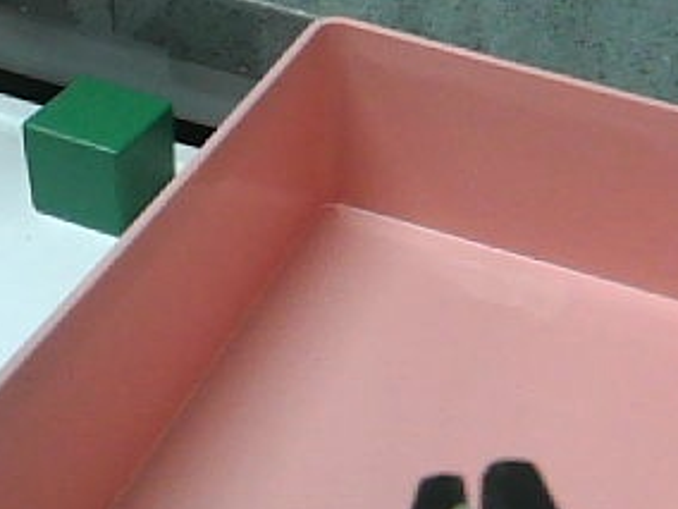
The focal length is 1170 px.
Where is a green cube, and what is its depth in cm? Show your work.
Position in the image: (99, 144)
Edges: (80, 222), (115, 83)
Span in pixels = sqrt((115 - 80)^2 + (222 - 83)^2) = 143 px
Physical span ≈ 6.7 cm
Depth = focal length * physical span / span in pixels = 1170 * 6.7 / 143 = 54.8 cm
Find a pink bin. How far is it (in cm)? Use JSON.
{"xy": [433, 259], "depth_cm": 56.2}
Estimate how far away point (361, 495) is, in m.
0.45
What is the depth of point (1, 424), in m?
0.34
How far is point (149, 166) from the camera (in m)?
0.55
